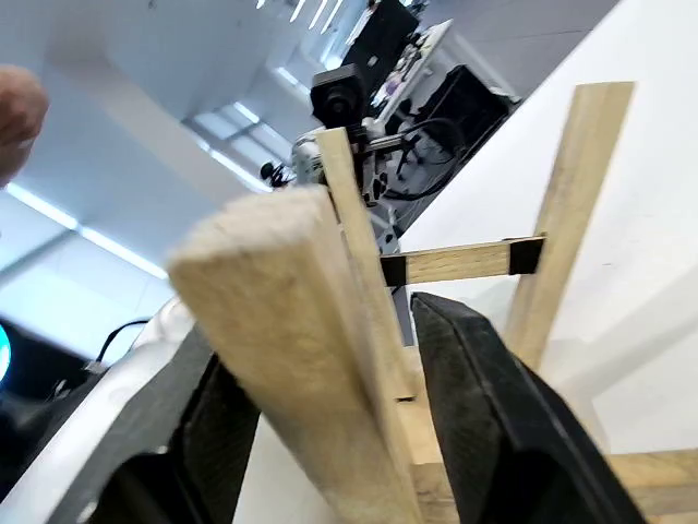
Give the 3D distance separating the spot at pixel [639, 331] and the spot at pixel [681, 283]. 44 mm
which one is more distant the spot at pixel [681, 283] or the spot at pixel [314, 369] The spot at pixel [681, 283]
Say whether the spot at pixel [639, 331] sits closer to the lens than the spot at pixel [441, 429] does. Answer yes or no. No
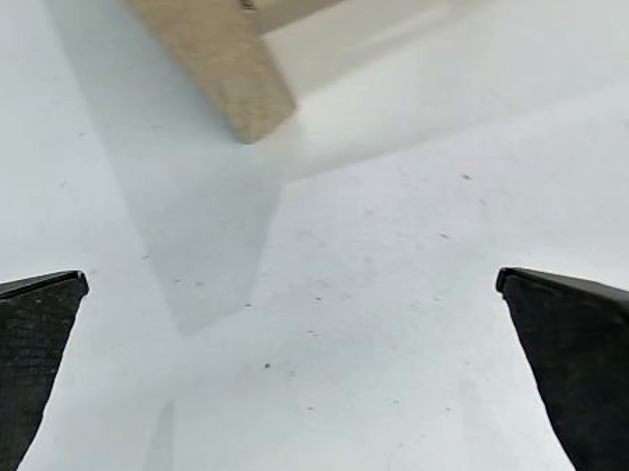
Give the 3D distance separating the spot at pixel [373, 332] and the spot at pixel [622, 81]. 131 mm
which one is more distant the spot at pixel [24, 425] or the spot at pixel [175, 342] The spot at pixel [175, 342]
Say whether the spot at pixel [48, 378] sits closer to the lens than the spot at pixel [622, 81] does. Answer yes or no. Yes
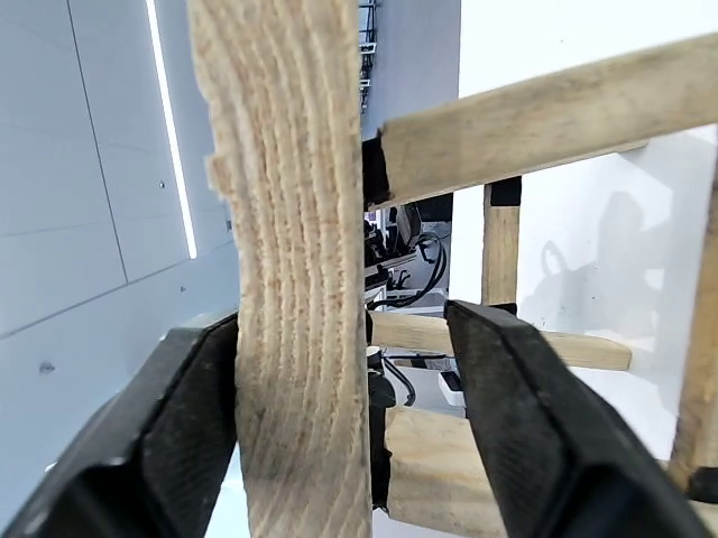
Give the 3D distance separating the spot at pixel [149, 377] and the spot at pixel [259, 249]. 31 mm
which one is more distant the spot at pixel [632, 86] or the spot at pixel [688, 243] The spot at pixel [688, 243]
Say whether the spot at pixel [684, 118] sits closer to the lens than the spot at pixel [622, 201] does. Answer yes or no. Yes
